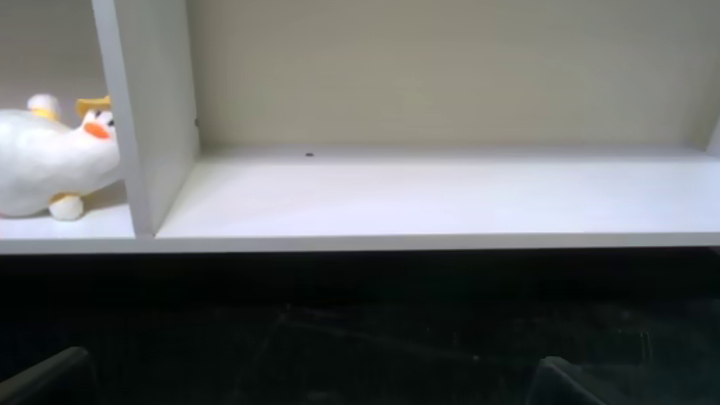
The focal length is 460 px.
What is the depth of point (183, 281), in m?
0.423
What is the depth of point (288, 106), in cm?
46.2
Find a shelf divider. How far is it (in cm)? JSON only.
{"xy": [142, 91], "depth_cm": 30.5}
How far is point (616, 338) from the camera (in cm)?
35.0
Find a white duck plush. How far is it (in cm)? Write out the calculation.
Location: (46, 160)
Edges: (4, 110), (5, 216)
Size in the image = sqrt((5 - 4)**2 + (216 - 110)**2) = 106 px
Actual size ~ 7.5 cm
Distance = focal length * actual size / size in the image = 460 * 7.5 / 106 = 32.5 cm
